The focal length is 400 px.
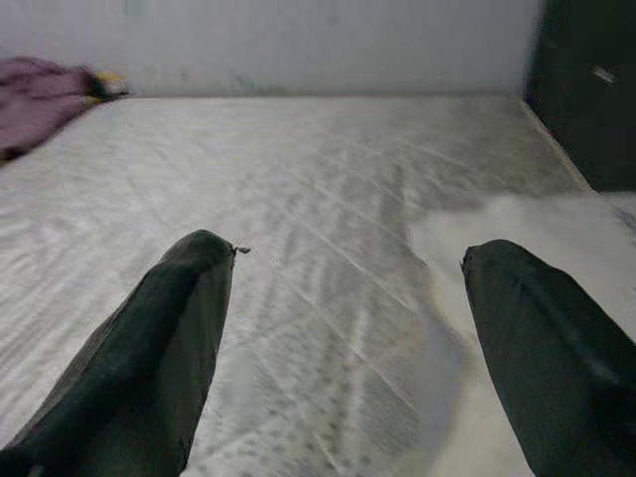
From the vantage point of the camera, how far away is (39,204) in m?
0.81

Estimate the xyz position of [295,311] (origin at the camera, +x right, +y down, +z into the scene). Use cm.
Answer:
(-2.9, 9.9, 52.7)

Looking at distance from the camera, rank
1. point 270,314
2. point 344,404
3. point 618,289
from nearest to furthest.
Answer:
point 618,289 < point 344,404 < point 270,314

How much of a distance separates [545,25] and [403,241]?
0.73 m

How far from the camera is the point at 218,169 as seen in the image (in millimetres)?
875

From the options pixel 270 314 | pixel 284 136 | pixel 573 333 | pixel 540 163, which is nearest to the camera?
pixel 573 333

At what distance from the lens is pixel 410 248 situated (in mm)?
618

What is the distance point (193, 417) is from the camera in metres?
0.08

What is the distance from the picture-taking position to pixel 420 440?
38.7 centimetres

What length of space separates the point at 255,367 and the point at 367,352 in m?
0.13

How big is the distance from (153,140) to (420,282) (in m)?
0.79

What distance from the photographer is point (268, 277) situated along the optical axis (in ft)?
1.91

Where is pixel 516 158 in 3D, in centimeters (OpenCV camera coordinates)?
(40.6, -15.7, 82.9)

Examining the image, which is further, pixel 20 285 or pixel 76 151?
pixel 76 151

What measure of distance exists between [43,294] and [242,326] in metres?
0.31

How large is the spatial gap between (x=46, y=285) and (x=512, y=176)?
2.674ft

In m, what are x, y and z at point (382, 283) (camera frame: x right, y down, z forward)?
(0.089, 0.067, 0.561)

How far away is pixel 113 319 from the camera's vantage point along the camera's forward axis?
0.210 feet

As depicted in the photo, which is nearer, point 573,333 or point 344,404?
point 573,333

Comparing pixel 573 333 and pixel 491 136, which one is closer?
pixel 573 333

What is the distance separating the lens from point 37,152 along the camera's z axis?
1019 mm

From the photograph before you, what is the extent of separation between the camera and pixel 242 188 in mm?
799

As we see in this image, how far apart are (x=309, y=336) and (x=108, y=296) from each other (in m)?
0.29
